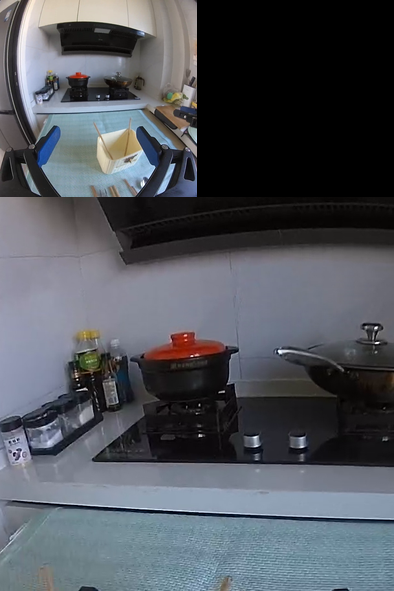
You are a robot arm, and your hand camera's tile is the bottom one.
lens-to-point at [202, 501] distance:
0.637 meters
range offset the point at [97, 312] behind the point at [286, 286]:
0.169 meters
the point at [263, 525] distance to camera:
0.593 meters
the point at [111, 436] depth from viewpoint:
0.940 meters
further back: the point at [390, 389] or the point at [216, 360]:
the point at [216, 360]
